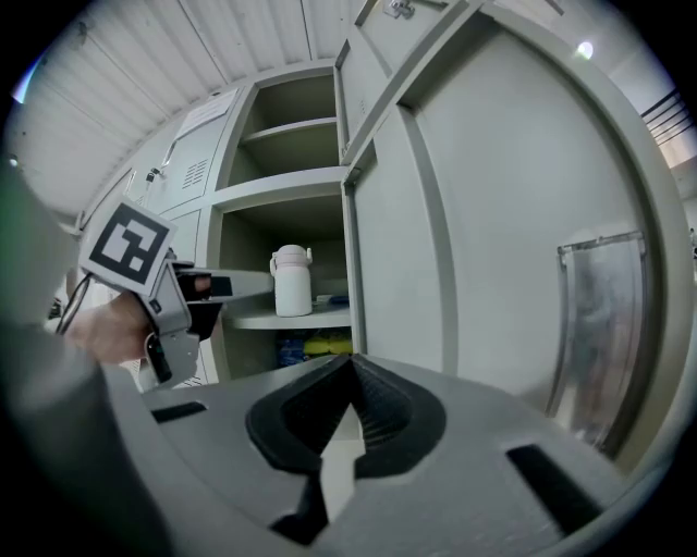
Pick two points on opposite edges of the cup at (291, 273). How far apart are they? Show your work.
Actual size ≈ 13.2 cm
Edges: (291, 245), (291, 317)
Size in the image = 317 - 245 = 72 px
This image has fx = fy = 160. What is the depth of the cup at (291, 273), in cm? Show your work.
Distance = focal length * actual size / size in the image = 160 * 13.2 / 72 = 29.3 cm
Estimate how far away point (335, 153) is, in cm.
41.6
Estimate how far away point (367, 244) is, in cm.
20.3
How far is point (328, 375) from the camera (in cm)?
8.1
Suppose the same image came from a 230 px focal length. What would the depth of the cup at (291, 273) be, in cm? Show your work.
Distance = focal length * actual size / size in the image = 230 * 13.2 / 72 = 42.2 cm
